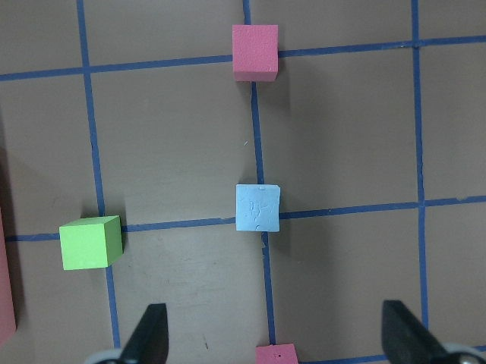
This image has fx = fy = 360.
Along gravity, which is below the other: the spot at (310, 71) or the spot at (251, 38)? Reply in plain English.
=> It's the spot at (310, 71).
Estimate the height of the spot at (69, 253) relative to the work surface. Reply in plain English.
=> Its height is 7.3 cm.
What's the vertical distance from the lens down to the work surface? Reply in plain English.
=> It's 52.6 cm up.
